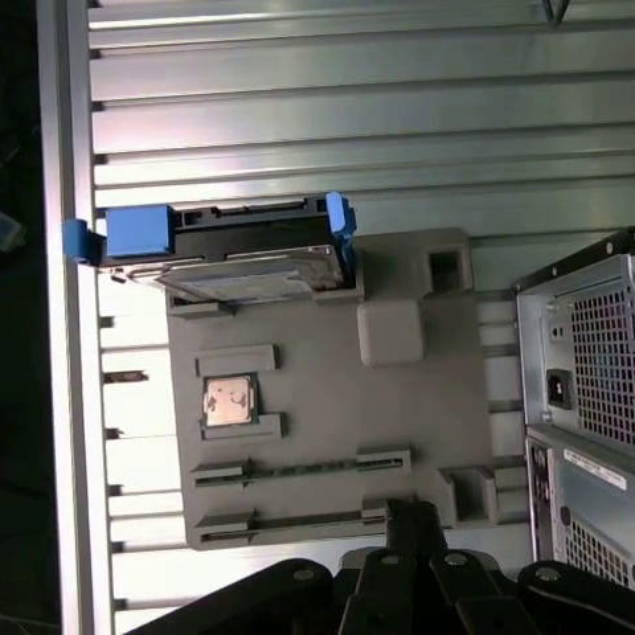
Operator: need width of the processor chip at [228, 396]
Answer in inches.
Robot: About 1.3 in
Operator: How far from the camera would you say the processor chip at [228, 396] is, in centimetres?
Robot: About 35.5 cm
